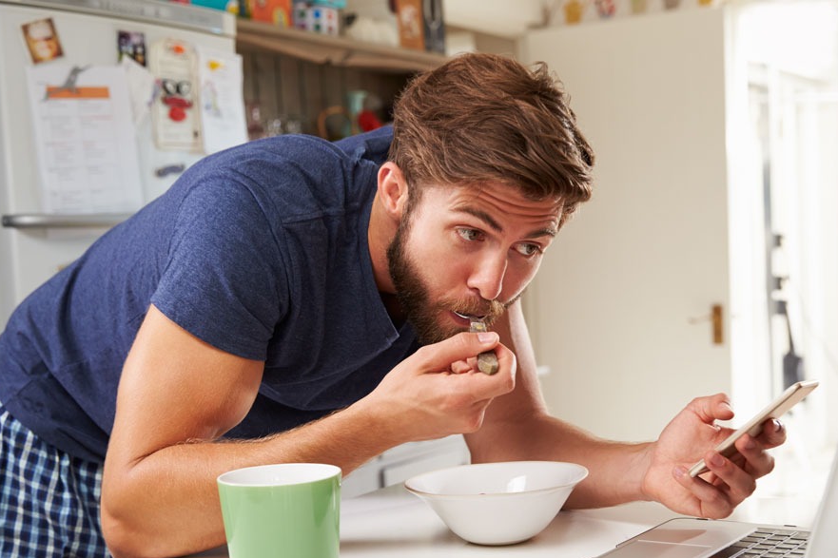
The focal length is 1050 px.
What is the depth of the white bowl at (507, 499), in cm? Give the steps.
Edges: (404, 484), (580, 483)
Real size ≈ 16.9 cm
Size in pixels = √((580 - 404)² + (484 - 483)²) = 176 px
Distance from the camera = focal length × real size / size in pixels = 1050 × 16.9 / 176 = 100.8 cm
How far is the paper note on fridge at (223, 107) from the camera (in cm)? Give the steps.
Edges: (216, 50), (225, 149)
Real size ≈ 24.1 cm
Size in pixels = √((225 - 216)² + (149 - 50)²) = 99 px
Distance from the camera = focal length × real size / size in pixels = 1050 × 24.1 / 99 = 255.6 cm
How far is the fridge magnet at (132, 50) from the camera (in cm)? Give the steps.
Edges: (140, 32), (140, 65)
Real size ≈ 7.4 cm
Size in pixels = 65 - 32 = 33 px
Distance from the camera = focal length × real size / size in pixels = 1050 × 7.4 / 33 = 235.5 cm
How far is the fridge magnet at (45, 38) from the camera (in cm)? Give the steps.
Edges: (35, 20), (49, 62)
Real size ≈ 9.2 cm
Size in pixels = √((49 - 35)² + (62 - 20)²) = 44 px
Distance from the camera = focal length × real size / size in pixels = 1050 × 9.2 / 44 = 219.5 cm
